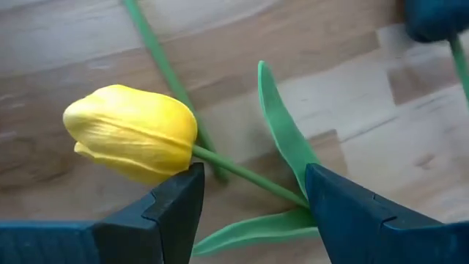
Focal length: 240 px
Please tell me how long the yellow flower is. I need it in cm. 4.8 centimetres
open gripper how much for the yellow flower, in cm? 3.1 centimetres
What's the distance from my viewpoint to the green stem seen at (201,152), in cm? 10.4 centimetres
